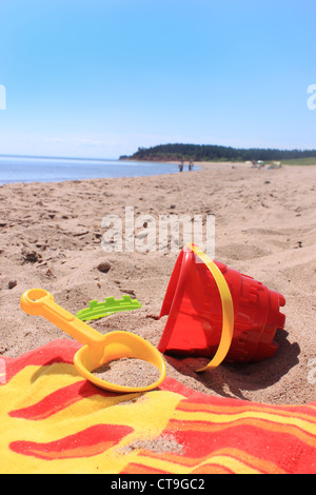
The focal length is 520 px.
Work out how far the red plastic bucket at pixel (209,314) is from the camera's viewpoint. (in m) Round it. 0.67m
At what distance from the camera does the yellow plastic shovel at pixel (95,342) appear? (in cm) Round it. 61cm
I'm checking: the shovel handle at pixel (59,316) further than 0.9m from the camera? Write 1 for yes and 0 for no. 0
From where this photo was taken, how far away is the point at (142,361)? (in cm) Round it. 64cm
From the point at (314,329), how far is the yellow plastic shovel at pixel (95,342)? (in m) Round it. 0.32m
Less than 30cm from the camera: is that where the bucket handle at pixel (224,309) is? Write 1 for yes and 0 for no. 0
